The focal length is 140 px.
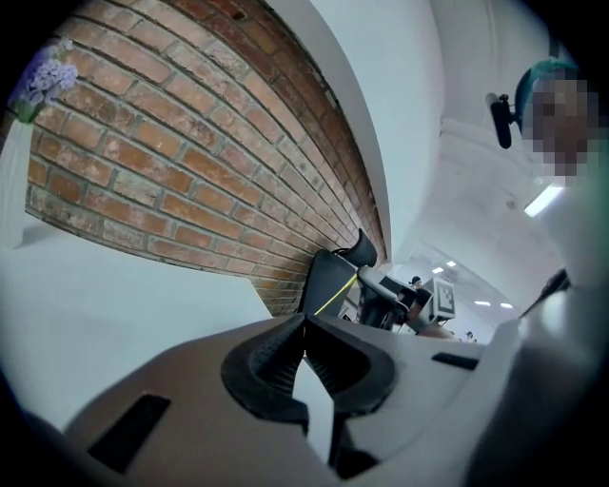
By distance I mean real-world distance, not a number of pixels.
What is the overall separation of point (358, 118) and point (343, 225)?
565mm

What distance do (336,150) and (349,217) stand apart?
413 millimetres

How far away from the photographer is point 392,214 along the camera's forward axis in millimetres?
913

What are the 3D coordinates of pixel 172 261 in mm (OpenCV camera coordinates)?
(-370, 49, 323)

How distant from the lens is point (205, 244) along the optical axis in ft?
1.222

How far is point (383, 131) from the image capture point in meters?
0.403

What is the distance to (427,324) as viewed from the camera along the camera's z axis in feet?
0.551

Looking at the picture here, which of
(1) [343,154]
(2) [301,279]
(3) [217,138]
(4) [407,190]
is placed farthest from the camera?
(4) [407,190]

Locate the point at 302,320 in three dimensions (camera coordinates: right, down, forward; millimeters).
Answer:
(-1, 56, 99)

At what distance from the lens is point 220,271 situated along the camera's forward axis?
448 mm

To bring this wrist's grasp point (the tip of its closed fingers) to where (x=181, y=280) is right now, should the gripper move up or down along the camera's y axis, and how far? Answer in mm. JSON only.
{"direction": "down", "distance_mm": 45}

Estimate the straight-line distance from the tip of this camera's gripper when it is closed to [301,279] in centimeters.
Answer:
72.8

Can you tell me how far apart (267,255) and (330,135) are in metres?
0.515

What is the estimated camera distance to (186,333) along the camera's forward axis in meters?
0.216

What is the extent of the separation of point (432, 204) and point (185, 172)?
3558 millimetres

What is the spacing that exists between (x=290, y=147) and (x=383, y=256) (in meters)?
2.200

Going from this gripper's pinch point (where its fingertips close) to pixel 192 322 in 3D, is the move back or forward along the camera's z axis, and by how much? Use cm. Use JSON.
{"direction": "forward", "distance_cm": 13.5}

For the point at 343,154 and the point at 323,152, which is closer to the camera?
the point at 323,152

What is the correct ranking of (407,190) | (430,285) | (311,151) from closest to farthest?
(430,285) < (311,151) < (407,190)

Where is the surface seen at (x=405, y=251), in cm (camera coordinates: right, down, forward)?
(192.0, 14.8, 238.2)

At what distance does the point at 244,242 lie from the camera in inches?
18.04

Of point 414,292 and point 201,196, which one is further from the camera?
point 201,196

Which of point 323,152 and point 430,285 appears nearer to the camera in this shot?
point 430,285

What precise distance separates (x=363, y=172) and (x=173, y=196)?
79.4 centimetres

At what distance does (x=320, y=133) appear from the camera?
42.2cm

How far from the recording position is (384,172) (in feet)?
1.796

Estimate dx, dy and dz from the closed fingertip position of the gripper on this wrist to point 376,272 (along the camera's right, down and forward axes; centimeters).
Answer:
(12.0, -0.3, 12.5)
